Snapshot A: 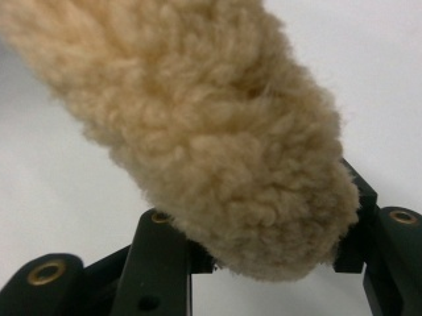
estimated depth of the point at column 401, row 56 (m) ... 0.213
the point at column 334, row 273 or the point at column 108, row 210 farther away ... point at column 108, row 210
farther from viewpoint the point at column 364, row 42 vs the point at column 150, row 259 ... point at column 364, row 42
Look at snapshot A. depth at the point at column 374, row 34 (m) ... 0.230
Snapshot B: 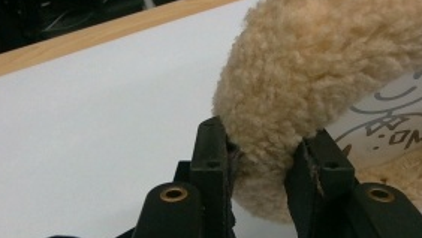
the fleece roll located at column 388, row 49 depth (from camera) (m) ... 0.081
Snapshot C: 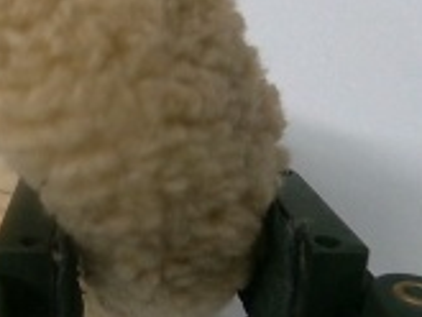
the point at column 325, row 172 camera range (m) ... 0.164
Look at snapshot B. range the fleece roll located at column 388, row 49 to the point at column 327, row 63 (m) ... 0.016
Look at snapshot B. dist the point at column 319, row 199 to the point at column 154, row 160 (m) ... 0.173
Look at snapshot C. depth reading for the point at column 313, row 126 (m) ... 0.171
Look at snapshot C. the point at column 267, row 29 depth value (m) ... 0.192
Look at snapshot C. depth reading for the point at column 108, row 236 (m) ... 0.077
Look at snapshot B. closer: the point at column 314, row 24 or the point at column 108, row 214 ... point at column 314, row 24
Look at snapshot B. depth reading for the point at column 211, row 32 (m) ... 0.349
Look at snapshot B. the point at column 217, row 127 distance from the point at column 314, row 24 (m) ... 0.039
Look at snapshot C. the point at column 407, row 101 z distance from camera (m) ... 0.175
